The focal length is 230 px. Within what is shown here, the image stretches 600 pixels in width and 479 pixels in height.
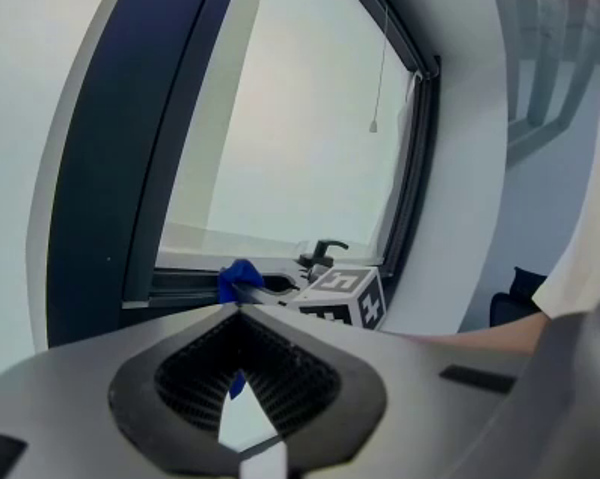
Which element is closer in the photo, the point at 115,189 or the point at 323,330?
the point at 323,330

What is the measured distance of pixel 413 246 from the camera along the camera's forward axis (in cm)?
85.2

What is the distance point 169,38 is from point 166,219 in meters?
0.244

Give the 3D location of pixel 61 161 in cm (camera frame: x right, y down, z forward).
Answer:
(-18.7, -5.4, 11.0)

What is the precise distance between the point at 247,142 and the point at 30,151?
0.317m

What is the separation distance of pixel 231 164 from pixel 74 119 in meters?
0.252

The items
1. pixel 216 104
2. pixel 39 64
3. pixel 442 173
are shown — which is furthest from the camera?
pixel 442 173

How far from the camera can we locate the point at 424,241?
2.714 ft

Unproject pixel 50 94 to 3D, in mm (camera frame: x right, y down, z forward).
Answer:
(-259, -146, 114)

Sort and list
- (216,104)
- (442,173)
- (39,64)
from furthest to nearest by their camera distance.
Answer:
1. (442,173)
2. (216,104)
3. (39,64)

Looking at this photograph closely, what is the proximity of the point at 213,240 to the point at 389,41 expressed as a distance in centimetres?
82.8

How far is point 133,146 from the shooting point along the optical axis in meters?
0.152

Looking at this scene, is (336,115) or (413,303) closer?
(336,115)

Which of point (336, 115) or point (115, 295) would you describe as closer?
point (115, 295)

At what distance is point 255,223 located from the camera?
42.9 centimetres

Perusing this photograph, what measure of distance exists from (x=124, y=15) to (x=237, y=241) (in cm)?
37.4

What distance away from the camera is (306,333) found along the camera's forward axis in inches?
3.53

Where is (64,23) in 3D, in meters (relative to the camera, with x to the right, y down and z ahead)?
(-0.246, -0.231, 0.087)

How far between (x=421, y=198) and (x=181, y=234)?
82.8 centimetres

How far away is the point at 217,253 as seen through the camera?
0.389 metres

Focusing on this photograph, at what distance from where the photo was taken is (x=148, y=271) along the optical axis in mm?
227

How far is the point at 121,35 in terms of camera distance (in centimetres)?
10.2

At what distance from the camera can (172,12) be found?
0.124m
